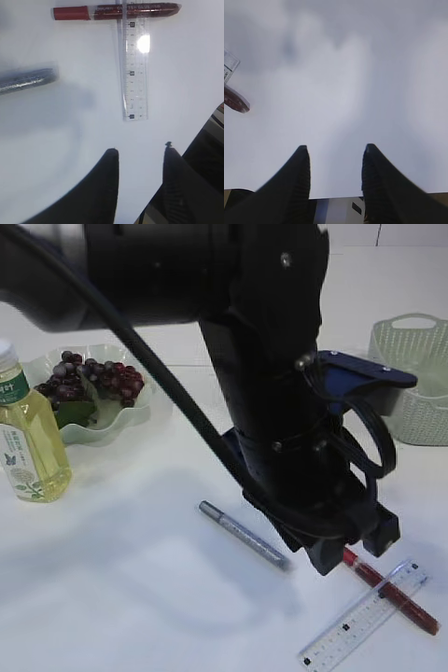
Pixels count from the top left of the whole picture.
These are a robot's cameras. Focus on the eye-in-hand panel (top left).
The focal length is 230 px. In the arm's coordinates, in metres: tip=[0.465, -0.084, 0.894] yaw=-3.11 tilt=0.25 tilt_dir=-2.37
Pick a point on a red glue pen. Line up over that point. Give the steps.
Red glue pen: pixel (116, 10)
Where the gripper would land: (116, 108)
Offset right in the picture ≈ 0.000 m
Offset up in the picture ≈ 0.101 m
Picture right, in the arm's axes = (cos(yaw), sin(yaw)) = (cos(-3.11), sin(-3.11)) = (-1.000, -0.032)
Picture up, in the arm's axes = (-sin(yaw), cos(yaw)) = (0.032, -1.000)
Move = offset right * picture right + offset up * picture up = 0.000 * (-1.000, -0.032) + 0.101 * (0.032, -1.000) = (0.003, -0.101) m
Goal = tip + move = (0.465, -0.084) + (0.003, -0.101) = (0.468, -0.185) m
Distance to move = sqrt(0.003^2 + (-0.101)^2) = 0.101 m
Already lined up (within 0.02 m)? 0.101 >= 0.02, so no
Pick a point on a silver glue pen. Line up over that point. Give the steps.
Silver glue pen: pixel (20, 80)
Where the gripper would land: (116, 108)
Offset right in the picture ≈ -0.092 m
Offset up in the picture ≈ 0.032 m
Picture right, in the arm's axes = (cos(yaw), sin(yaw)) = (cos(-3.11), sin(-3.11)) = (-1.000, -0.032)
Picture up, in the arm's axes = (-sin(yaw), cos(yaw)) = (0.032, -1.000)
Move = offset right * picture right + offset up * picture up = -0.092 * (-1.000, -0.032) + 0.032 * (0.032, -1.000) = (0.093, -0.029) m
Goal = tip + move = (0.465, -0.084) + (0.093, -0.029) = (0.558, -0.113) m
Distance to move = sqrt(0.093^2 + (-0.029)^2) = 0.097 m
Already lined up (within 0.02 m)? 0.097 >= 0.02, so no
